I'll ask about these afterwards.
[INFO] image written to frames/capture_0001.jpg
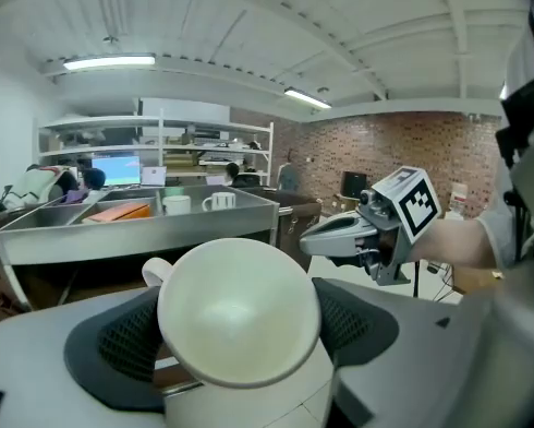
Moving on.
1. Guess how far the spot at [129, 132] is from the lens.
2.80 m.
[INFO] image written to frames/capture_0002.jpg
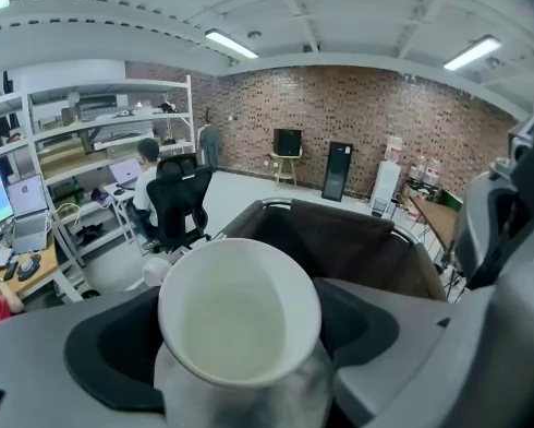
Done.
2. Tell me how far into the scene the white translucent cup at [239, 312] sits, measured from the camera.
0.10 m.
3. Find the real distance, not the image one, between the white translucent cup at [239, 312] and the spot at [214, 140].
4.27 m.
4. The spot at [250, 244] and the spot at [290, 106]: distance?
3.56 m.
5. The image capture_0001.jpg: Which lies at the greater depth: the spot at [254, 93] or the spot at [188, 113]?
The spot at [188, 113].
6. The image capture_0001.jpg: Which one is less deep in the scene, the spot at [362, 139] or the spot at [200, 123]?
The spot at [200, 123].
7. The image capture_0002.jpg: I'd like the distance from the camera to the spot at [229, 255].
0.11 m.
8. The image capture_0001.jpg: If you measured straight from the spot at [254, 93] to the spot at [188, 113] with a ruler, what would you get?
2.64 m.
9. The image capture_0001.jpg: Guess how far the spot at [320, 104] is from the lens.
2.86 m.
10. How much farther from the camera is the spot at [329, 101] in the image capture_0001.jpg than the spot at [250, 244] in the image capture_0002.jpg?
3.39 m.
